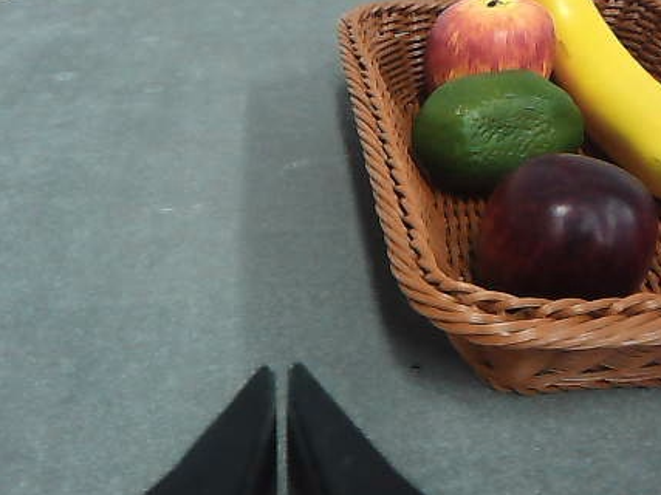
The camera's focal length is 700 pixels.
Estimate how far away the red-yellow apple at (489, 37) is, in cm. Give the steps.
Actual size ≈ 6.5 cm
Endpoints: (426, 46), (552, 30)
Size in the image = √((552 − 426)² + (46 − 30)²) = 127 px
Depth = focal length × actual size ÷ size in the image = 700 × 6.5 ÷ 127 = 35.8 cm
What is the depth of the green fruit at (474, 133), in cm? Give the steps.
Actual size ≈ 7.3 cm
Endpoints: (419, 159), (563, 92)
Size in the image = √((563 − 419)² + (159 − 92)²) = 159 px
Depth = focal length × actual size ÷ size in the image = 700 × 7.3 ÷ 159 = 32.1 cm
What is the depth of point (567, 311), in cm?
20.9
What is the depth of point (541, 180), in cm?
26.2
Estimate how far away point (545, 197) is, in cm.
25.6
